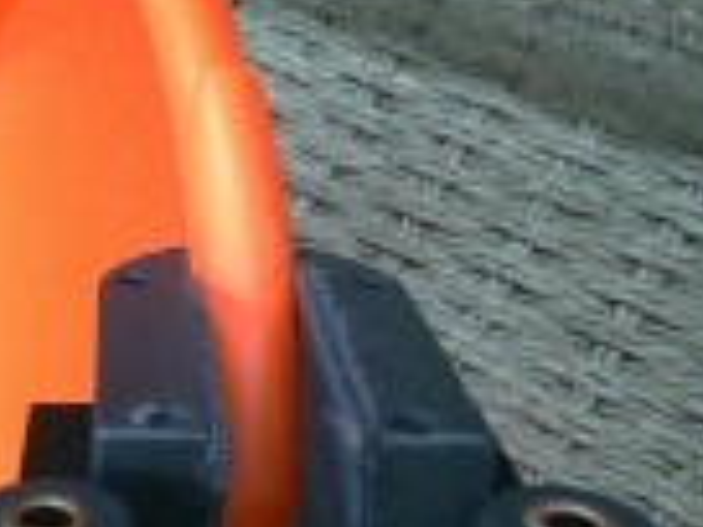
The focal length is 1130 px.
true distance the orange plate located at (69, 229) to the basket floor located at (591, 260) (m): 0.128
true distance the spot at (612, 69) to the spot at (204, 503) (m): 0.228
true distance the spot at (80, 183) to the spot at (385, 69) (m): 0.123
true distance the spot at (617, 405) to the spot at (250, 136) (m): 0.177
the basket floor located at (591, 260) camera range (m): 0.268
